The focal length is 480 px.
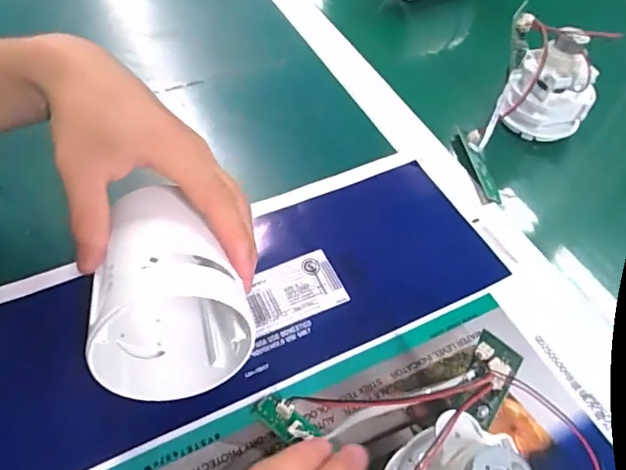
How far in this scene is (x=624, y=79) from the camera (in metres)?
0.646

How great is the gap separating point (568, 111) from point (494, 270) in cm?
16.2

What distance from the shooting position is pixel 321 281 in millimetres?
323

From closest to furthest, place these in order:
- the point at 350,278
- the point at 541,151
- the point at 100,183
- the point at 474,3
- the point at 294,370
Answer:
the point at 100,183 < the point at 294,370 < the point at 350,278 < the point at 474,3 < the point at 541,151

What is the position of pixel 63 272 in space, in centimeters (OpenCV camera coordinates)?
(-16.7, 2.5, 32.2)

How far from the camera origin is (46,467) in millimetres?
254

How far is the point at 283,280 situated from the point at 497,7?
441mm

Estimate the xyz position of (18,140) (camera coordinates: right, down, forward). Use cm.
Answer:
(-24.7, -7.9, 40.4)

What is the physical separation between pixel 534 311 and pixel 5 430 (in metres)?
0.323

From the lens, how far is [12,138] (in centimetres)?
40.3

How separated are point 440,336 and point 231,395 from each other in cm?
13.1

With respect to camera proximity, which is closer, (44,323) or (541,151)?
(44,323)

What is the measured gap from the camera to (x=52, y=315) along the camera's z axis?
1.020 ft

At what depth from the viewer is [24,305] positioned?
312mm

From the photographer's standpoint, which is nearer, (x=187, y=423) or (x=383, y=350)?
(x=187, y=423)

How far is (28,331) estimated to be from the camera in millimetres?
307

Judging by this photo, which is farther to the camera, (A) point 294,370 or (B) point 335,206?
(B) point 335,206

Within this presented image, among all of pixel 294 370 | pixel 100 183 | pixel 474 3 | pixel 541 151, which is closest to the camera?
pixel 100 183

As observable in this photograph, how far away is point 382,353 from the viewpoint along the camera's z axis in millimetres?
292

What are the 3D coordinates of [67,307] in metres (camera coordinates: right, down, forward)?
(-0.160, 0.047, 0.313)

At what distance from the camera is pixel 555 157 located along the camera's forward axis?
77.4 centimetres

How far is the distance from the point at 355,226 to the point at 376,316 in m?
0.072

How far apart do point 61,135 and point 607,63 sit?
685 mm
